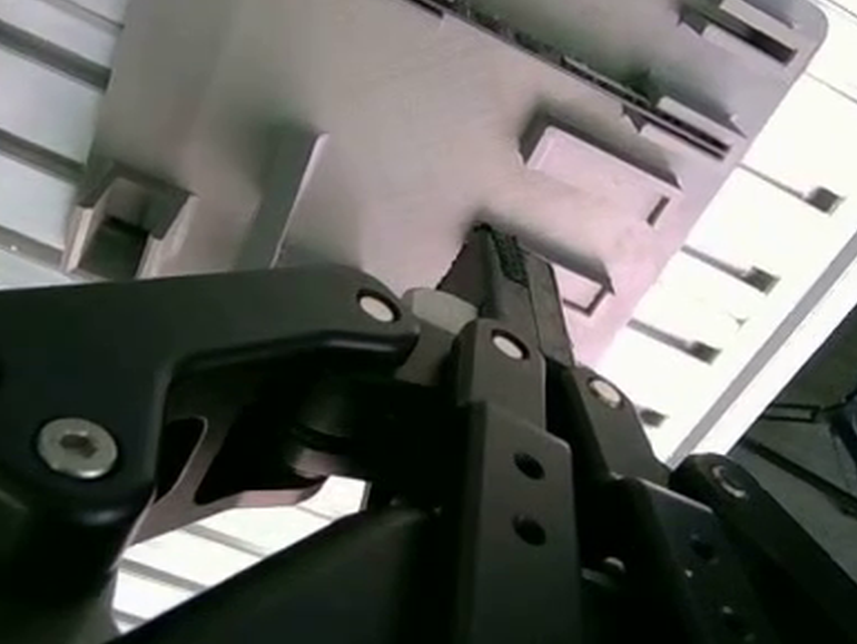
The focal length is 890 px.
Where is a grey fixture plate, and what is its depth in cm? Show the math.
Pixel: (263, 41)
Edge pixels: (133, 7), (761, 127)
Apparent span = √((761 - 133)² + (127 - 7)²) = 639 px
Real span ≈ 22.3 cm
Distance from the camera = focal length · real span / apparent span = 890 · 22.3 / 639 = 31.1 cm
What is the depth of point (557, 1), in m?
0.294
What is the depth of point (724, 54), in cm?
30.2
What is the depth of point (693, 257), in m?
0.353
